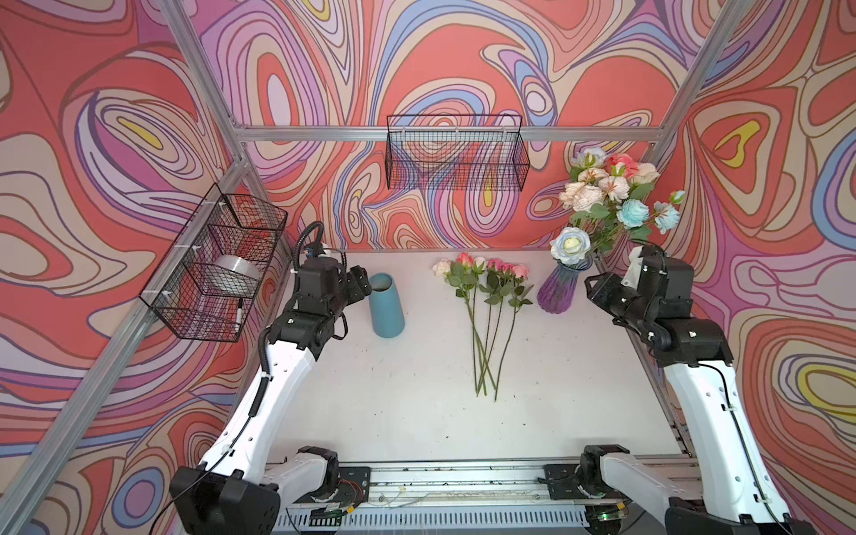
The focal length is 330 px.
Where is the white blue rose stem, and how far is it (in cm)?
(592, 158), 82.5 cm
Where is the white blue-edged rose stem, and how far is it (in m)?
(572, 244), 0.722 m
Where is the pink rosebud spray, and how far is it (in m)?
(621, 164), 0.773 m
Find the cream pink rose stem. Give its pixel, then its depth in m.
(646, 173), 0.827 m
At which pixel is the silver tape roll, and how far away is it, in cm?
(232, 273), 70.4 cm
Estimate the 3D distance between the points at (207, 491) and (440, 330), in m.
0.69
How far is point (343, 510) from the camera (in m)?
0.71
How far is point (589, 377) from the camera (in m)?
0.92
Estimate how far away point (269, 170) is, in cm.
101.4
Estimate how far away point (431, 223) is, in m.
1.20
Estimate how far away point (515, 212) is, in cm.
116.5
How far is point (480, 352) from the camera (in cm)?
96.3
